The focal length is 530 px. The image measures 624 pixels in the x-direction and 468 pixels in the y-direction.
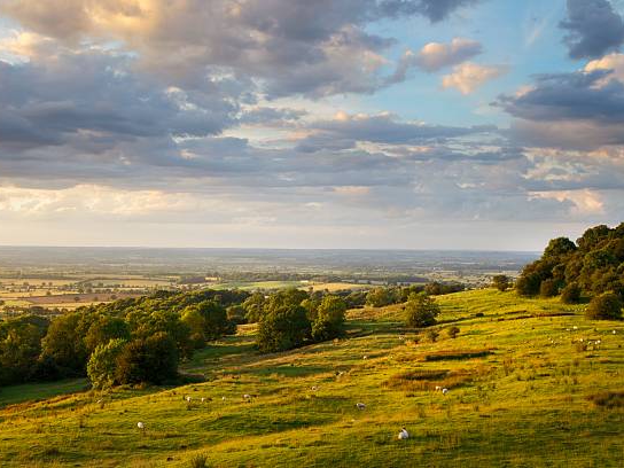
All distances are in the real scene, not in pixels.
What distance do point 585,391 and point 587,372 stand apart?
5292 millimetres

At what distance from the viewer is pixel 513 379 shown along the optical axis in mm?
34511

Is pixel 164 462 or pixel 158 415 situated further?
pixel 158 415

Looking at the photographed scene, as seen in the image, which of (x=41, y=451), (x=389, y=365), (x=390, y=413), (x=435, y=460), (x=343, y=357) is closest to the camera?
(x=435, y=460)

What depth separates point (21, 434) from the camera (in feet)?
90.3

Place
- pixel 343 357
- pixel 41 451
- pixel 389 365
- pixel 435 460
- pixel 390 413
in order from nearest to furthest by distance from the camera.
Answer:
pixel 435 460
pixel 41 451
pixel 390 413
pixel 389 365
pixel 343 357

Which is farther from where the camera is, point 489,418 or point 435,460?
point 489,418

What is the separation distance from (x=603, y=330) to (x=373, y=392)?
1133 inches

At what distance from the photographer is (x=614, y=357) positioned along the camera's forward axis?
37986mm

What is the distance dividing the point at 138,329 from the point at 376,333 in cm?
3471

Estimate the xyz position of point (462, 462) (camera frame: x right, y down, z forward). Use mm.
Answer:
(5692, 8656, 19998)

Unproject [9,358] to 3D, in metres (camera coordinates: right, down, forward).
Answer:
(-43.97, 18.13, 75.23)

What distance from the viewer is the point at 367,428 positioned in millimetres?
24824

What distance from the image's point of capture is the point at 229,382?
141ft

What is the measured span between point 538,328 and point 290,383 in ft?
98.9

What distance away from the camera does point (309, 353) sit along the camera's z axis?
66.8 m

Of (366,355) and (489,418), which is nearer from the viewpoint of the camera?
(489,418)

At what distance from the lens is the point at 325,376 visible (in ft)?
147

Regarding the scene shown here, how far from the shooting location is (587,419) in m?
24.6

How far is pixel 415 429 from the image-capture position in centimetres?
2405

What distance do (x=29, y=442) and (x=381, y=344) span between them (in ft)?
151

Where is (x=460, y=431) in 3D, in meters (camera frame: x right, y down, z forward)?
(6.54, 8.74, 23.33)

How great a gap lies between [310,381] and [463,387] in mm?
13102
